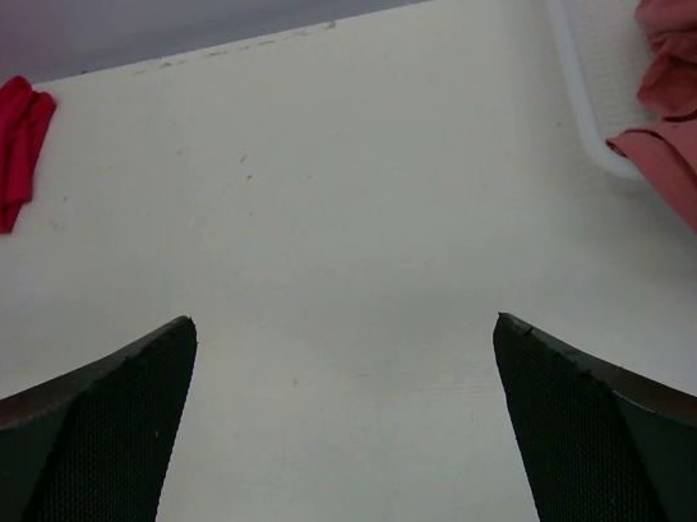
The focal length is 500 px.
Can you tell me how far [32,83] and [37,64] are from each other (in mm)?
40

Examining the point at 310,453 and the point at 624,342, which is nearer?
the point at 624,342

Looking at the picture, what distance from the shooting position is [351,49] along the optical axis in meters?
0.578

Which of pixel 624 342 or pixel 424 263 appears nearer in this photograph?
pixel 624 342

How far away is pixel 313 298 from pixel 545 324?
0.681ft

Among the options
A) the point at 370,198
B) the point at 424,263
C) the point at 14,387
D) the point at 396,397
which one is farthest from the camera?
the point at 14,387

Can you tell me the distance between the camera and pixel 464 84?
51.8 cm

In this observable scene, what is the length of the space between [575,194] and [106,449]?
436 mm

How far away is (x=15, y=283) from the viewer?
598 mm

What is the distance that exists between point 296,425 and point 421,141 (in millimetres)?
299

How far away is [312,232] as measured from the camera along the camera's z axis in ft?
1.656

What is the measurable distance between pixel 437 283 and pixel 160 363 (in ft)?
1.148

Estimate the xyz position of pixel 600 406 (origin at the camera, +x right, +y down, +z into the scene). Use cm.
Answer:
(4.5, 2.6, 8.9)

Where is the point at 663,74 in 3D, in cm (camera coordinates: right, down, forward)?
(27.9, -16.5, 43.7)

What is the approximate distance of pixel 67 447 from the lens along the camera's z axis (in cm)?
8.3

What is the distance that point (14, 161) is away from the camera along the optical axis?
2.112 feet

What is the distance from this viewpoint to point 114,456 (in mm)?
99

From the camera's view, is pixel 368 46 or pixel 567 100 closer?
pixel 567 100

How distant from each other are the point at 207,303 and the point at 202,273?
0.034 meters

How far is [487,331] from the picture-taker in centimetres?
42.3

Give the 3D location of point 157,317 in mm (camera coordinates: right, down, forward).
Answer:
(-199, 58, 523)

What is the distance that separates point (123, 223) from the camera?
58.3cm

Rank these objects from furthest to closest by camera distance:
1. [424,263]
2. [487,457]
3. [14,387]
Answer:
[14,387] > [424,263] > [487,457]
